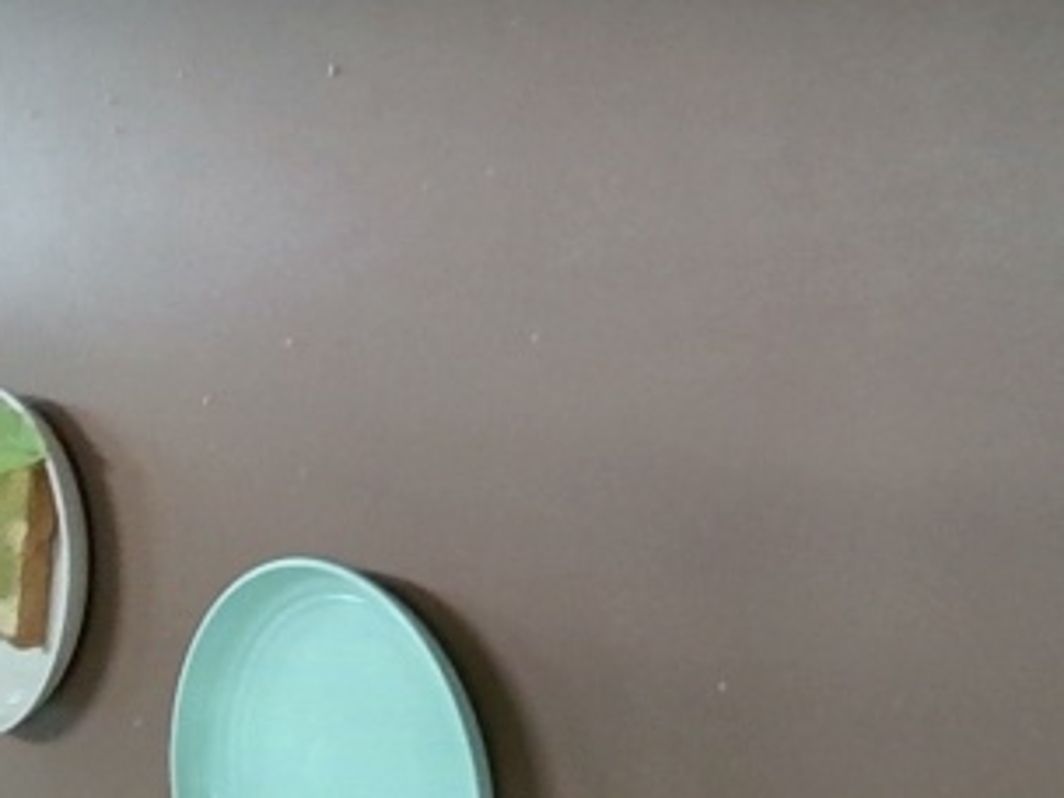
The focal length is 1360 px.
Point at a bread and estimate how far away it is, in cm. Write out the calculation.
Position in the image: (12, 523)
Edge pixels: (12, 474), (12, 645)
Size in pixels = 645 − 474 = 171 px
Physical size ≈ 9.6 cm
Distance from the camera = focal length × physical size ÷ size in pixels = 1360 × 9.6 ÷ 171 = 76.4 cm
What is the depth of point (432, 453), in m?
0.564
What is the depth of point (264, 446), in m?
0.640
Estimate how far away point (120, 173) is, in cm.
73.0
